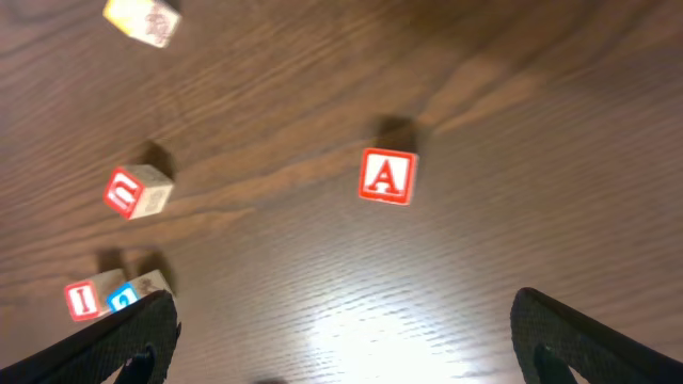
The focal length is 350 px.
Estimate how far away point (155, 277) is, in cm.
28.6
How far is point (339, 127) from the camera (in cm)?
23.8
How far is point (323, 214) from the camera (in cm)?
24.7
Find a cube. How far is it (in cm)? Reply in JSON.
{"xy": [139, 187], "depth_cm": 25.0}
